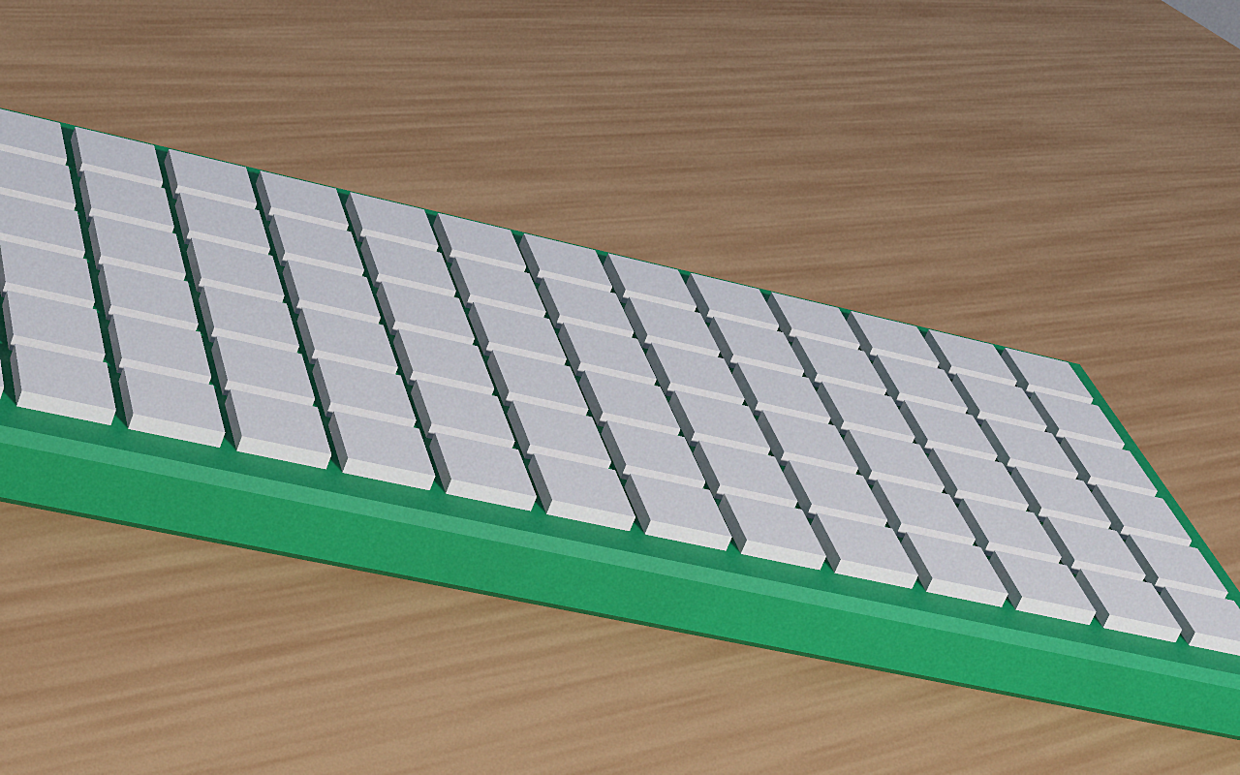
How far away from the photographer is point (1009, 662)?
601 mm

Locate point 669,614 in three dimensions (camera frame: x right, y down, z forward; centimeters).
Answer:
(0.9, 4.0, 57.8)

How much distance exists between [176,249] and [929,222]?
0.872 feet

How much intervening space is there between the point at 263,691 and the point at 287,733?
11 millimetres

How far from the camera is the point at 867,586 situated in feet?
1.948

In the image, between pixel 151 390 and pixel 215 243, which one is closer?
pixel 151 390

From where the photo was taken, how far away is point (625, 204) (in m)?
0.753

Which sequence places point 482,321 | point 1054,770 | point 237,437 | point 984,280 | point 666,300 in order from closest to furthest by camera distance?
1. point 237,437
2. point 1054,770
3. point 482,321
4. point 666,300
5. point 984,280

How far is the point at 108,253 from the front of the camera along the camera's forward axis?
594 mm

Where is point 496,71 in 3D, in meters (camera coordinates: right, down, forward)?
(-0.030, -0.077, 0.800)

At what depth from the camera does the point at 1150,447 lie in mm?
740

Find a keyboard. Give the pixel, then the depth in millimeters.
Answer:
[583, 433], 600 millimeters

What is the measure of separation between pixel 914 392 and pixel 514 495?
131 mm

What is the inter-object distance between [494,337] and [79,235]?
0.266ft

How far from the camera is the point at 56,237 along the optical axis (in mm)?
591

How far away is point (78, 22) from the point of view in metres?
0.730

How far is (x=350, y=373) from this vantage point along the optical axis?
58.6 centimetres

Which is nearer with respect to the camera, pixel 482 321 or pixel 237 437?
pixel 237 437
